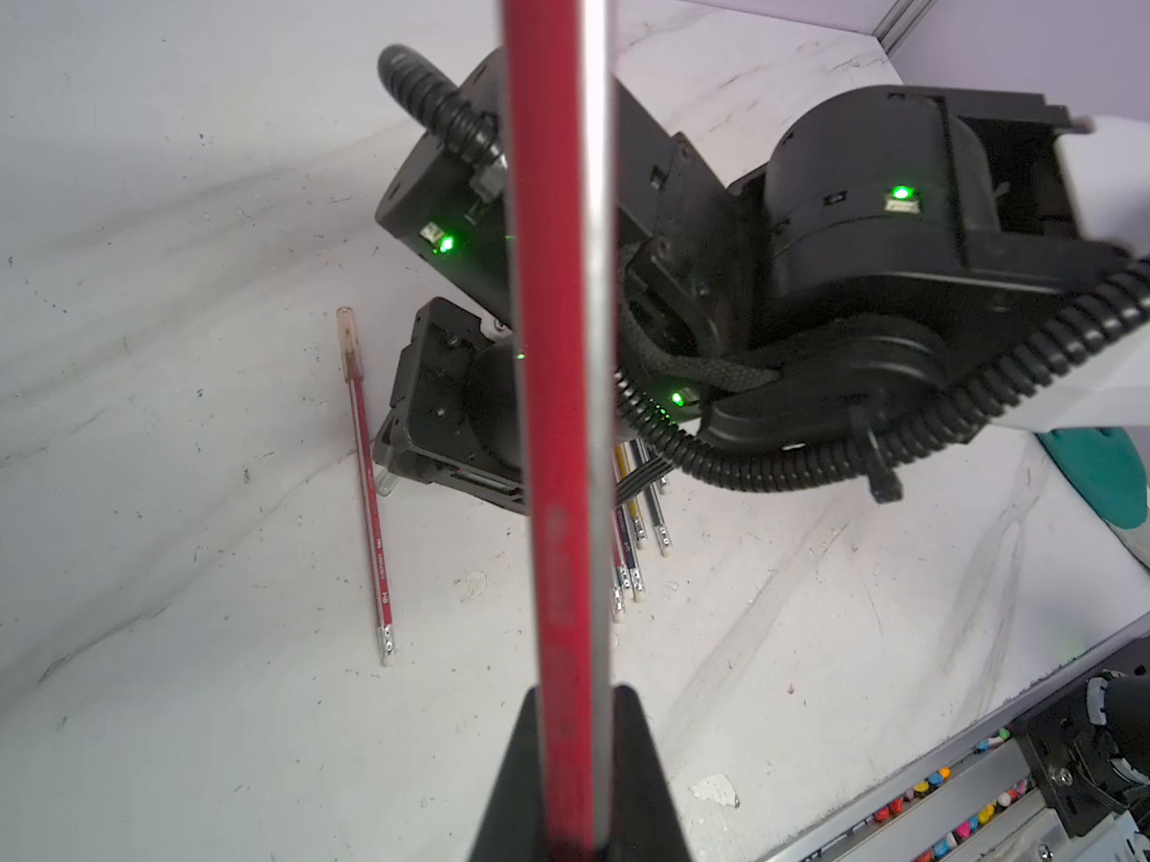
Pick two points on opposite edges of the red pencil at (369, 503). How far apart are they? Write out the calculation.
Actual size ≈ 20.1 cm
Edges: (345, 306), (390, 663)
Size in the image = sqrt((390 - 345)^2 + (663 - 306)^2) = 360 px
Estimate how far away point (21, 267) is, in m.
0.317
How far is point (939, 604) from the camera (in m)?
0.442
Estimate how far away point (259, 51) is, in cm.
43.0
